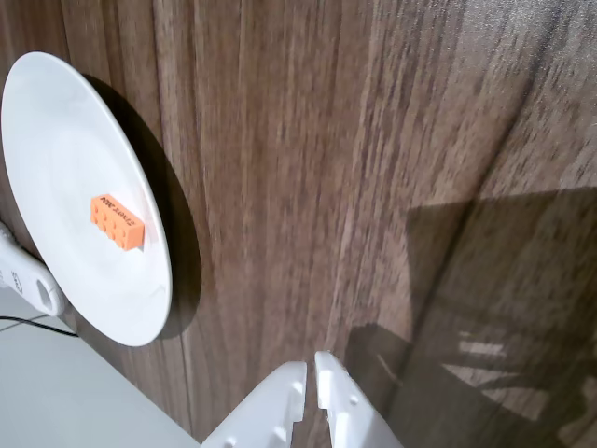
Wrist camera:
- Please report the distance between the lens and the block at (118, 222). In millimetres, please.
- 193 millimetres
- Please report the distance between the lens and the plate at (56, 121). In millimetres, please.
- 213 millimetres
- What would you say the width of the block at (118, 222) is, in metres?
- 0.020 metres
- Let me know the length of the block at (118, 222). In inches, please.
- 1.7 inches
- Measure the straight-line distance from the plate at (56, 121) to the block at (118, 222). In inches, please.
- 3.4 inches
